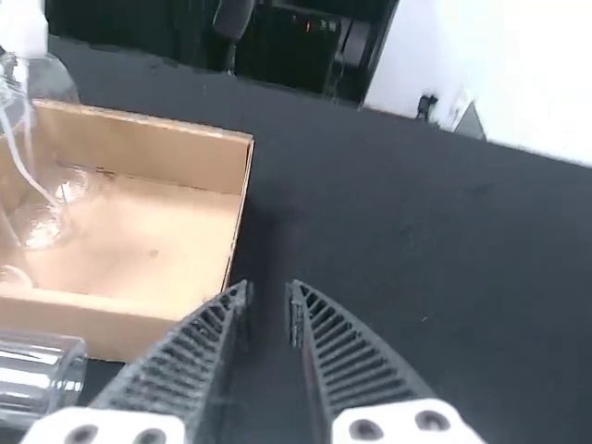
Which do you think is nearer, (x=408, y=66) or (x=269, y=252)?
(x=269, y=252)

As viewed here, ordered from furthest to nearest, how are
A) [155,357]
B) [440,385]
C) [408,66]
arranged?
[408,66]
[440,385]
[155,357]

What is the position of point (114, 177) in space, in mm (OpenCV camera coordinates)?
(-133, -31, 317)

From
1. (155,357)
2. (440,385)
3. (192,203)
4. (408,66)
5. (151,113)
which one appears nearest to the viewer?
(155,357)

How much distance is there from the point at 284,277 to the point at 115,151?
0.154 meters

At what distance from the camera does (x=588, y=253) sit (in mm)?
343

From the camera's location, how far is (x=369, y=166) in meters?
0.375

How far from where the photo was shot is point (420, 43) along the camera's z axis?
1.389 m

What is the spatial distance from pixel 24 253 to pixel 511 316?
1.069 ft

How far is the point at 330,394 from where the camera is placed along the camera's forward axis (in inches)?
3.51

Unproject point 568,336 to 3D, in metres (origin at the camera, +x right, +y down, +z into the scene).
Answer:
(0.192, 0.082, 0.290)

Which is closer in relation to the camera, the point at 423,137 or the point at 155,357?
the point at 155,357

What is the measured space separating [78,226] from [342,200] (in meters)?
0.196

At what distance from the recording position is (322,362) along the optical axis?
9.7 cm

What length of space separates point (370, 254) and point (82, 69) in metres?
0.327

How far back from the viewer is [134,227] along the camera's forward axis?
0.947 ft

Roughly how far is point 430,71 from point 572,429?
1.335 m

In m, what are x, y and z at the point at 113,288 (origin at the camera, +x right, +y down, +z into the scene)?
(-0.109, 0.043, 0.258)

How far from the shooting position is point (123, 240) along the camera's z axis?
0.922ft

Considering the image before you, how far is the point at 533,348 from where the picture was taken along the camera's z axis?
0.280m

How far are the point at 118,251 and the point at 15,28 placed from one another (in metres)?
0.139

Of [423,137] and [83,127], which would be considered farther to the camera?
[423,137]

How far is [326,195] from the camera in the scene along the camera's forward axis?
344 mm
